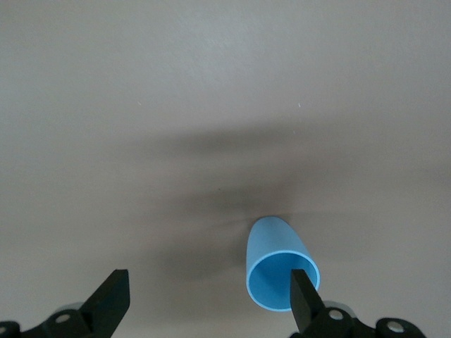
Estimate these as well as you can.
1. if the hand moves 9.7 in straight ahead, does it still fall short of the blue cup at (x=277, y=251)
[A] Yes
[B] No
B
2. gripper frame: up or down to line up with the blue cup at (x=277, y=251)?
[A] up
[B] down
B
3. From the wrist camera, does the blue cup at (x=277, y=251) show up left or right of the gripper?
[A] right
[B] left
A
